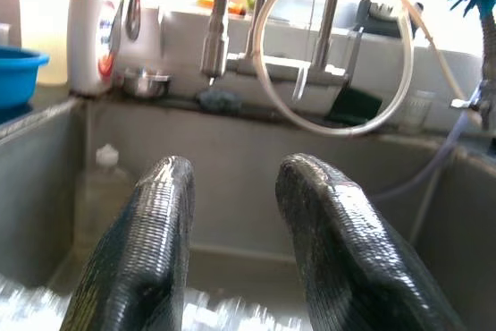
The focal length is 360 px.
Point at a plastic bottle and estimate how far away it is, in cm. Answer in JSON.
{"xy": [91, 12], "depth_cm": 46.9}
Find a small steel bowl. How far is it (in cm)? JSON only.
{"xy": [143, 84], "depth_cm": 50.8}
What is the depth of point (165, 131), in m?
0.524
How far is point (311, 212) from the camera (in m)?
0.075
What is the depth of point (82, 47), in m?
0.476
